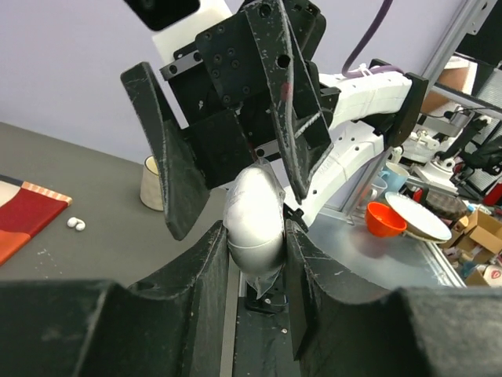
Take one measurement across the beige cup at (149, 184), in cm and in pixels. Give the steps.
Real span ≈ 10.0 cm
Edges: (146, 158), (152, 208)
Span in the image = √((152 − 146)² + (208 − 158)²) = 50 px
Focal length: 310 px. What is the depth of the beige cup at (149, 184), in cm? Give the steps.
Distance = focal length × real span / span in the image = 310 × 10.0 / 50 = 62.0 cm
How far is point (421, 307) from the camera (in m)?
0.033
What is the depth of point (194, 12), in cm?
19.7
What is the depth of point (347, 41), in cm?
65.6
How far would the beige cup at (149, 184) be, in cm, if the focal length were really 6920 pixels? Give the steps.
Distance = focal length × real span / span in the image = 6920 × 10.0 / 50 = 1384.0 cm
